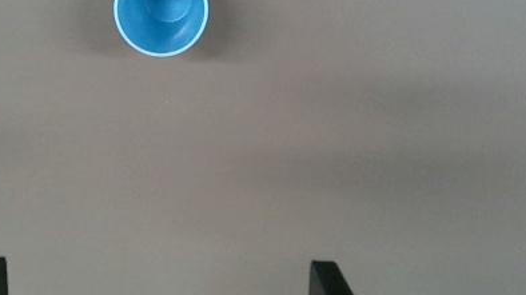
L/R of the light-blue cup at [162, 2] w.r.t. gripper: left
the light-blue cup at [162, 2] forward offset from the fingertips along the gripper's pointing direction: 378 millimetres
